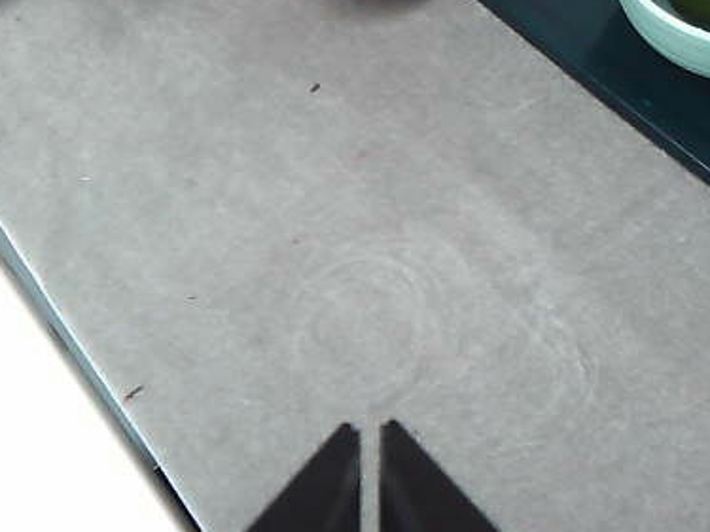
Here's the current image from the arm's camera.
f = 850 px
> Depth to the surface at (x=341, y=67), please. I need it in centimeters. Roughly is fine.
40 cm
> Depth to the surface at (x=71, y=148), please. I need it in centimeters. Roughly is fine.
41 cm
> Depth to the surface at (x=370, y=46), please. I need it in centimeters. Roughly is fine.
40 cm
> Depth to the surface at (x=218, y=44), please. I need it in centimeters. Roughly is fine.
42 cm
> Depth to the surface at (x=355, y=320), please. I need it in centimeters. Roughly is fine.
35 cm
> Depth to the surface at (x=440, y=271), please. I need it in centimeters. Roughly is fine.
35 cm
